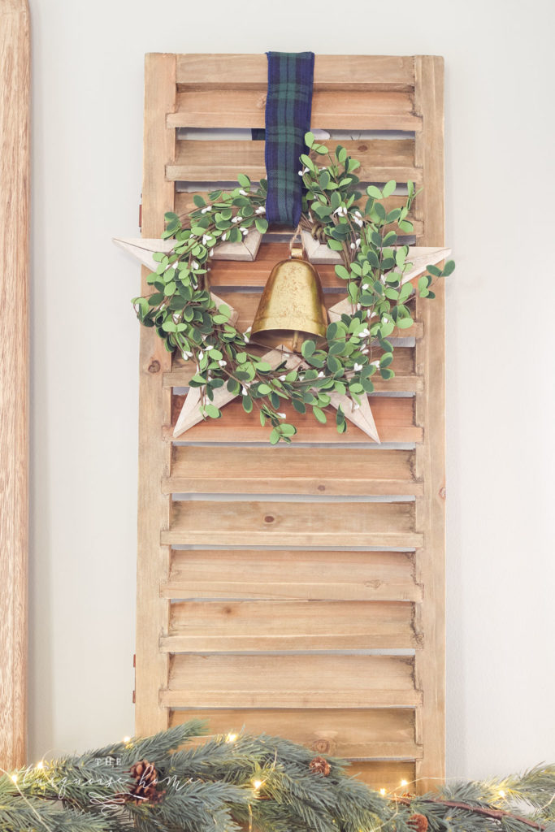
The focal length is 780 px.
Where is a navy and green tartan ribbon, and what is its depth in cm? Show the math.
Pixel: (287, 132)
Edge pixels: (282, 223), (290, 54)
Apparent span = sqrt((290 - 282)**2 + (223 - 54)**2) = 169 px
True span ~ 23.7 cm
Depth = focal length * true span / apparent span = 780 * 23.7 / 169 = 109.4 cm
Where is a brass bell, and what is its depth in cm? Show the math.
Pixel: (290, 306)
Edge pixels: (281, 344), (301, 252)
Apparent span = sqrt((301 - 281)**2 + (344 - 252)**2) = 94 px
True span ~ 12.3 cm
Depth = focal length * true span / apparent span = 780 * 12.3 / 94 = 102.1 cm
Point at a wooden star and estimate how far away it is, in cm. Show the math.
Pixel: (278, 354)
Edge pixels: (113, 240), (445, 257)
Apparent span = sqrt((445 - 113)**2 + (257 - 240)**2) = 332 px
True span ~ 46.3 cm
Depth = focal length * true span / apparent span = 780 * 46.3 / 332 = 108.8 cm
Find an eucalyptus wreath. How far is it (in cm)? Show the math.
Pixel: (344, 337)
Edge pixels: (182, 354), (409, 224)
Apparent span = sqrt((409 - 182)**2 + (354 - 224)**2) = 262 px
True span ~ 35.1 cm
Depth = focal length * true span / apparent span = 780 * 35.1 / 262 = 104.5 cm
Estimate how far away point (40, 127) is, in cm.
116.0
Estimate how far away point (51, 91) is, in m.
1.158
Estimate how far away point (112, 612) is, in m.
1.149
